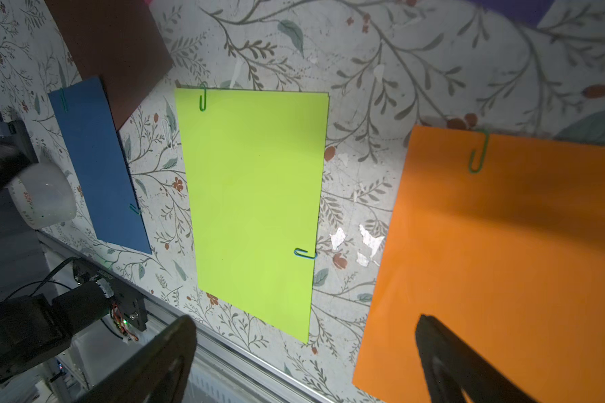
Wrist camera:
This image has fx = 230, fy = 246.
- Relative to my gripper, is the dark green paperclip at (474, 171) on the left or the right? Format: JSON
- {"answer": "right"}
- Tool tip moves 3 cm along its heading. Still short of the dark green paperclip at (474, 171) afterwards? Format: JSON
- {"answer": true}
